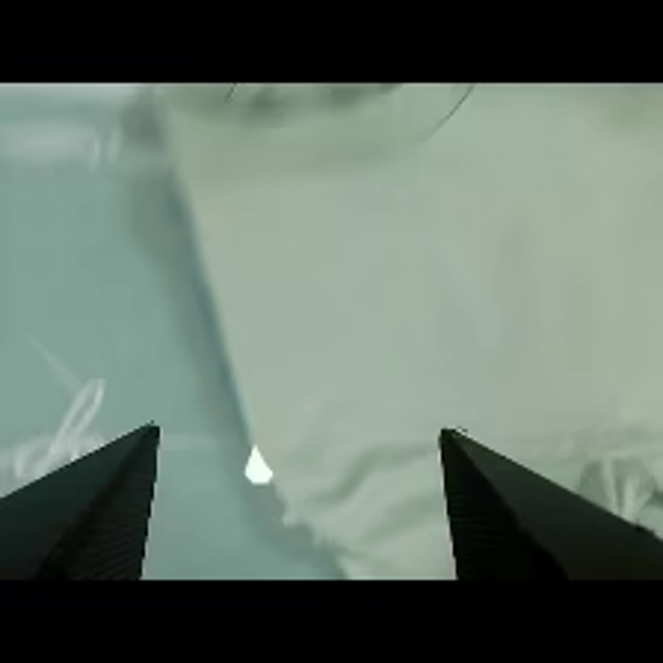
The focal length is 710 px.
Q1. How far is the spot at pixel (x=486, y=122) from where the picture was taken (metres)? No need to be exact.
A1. About 0.28 m.

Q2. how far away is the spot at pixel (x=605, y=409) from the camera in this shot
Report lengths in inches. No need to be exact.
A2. About 15 in.

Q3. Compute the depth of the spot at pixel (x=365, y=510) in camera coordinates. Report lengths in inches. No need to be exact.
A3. About 13 in.

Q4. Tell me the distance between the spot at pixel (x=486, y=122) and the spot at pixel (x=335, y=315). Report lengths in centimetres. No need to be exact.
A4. About 10 cm.

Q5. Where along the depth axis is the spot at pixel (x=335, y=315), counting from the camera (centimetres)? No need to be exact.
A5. About 29 cm.

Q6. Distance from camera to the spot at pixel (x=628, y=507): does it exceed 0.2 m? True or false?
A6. True.

